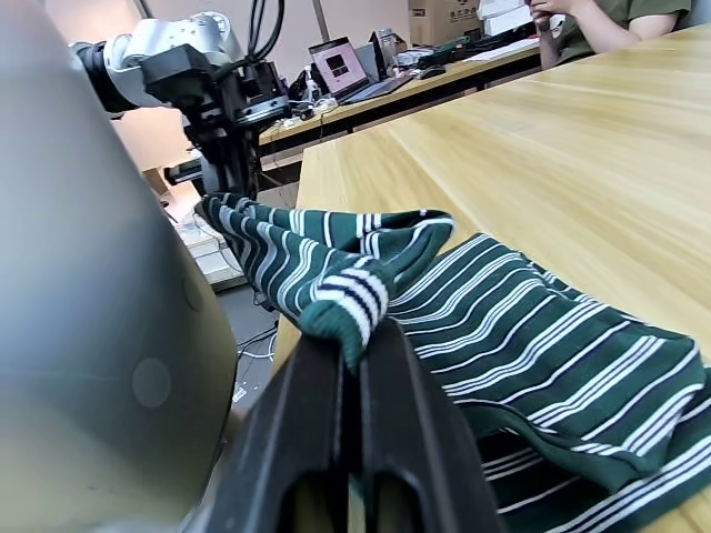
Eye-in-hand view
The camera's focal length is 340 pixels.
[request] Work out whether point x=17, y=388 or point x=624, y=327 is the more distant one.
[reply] point x=624, y=327
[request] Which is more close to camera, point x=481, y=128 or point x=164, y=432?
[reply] point x=164, y=432
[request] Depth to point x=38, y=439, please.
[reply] approx. 4.1in
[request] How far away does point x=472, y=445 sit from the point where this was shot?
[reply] approx. 2.4in
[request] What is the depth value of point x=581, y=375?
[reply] approx. 7.4in
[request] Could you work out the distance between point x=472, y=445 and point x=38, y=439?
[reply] approx. 5.1in
